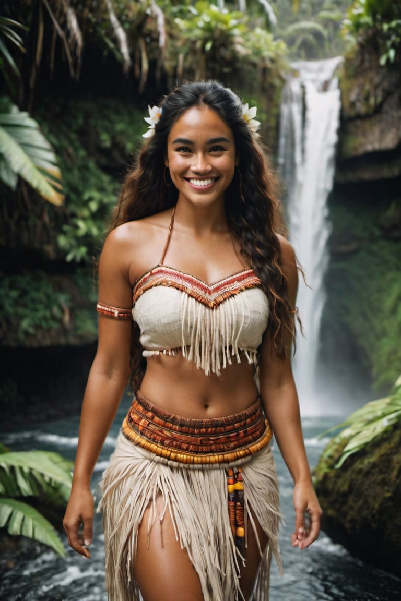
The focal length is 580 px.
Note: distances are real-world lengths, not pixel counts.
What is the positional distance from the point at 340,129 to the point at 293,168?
38.4 inches

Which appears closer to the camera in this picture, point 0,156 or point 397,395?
point 397,395

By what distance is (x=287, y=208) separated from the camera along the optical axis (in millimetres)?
10148

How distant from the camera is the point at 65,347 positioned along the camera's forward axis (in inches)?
317

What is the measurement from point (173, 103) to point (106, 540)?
4.97ft

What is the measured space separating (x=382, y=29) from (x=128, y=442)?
858cm

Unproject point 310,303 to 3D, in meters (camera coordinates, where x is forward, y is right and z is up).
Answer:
(10.35, 1.96, -0.05)

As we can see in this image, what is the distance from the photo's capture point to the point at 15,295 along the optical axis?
7.48 m

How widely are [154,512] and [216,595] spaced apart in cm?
32

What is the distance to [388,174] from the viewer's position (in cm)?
947

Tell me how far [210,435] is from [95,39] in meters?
7.03

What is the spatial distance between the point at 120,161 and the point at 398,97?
4320 mm

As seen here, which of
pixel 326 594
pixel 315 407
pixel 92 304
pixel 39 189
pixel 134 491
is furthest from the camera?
pixel 315 407

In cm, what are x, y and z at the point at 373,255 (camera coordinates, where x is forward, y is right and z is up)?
(1029, 305, 80)

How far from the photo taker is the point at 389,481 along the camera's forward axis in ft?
11.1

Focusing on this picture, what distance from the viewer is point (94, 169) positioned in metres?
8.45

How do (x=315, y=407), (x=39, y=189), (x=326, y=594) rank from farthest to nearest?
1. (x=315, y=407)
2. (x=39, y=189)
3. (x=326, y=594)

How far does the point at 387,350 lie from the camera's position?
9.73 meters

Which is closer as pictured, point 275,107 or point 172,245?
point 172,245

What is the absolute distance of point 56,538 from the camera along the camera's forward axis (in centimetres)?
338

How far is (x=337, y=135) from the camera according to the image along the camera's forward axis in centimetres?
950

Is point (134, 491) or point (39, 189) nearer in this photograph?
point (134, 491)

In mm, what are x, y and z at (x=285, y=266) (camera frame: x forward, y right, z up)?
(2162, 316, 127)
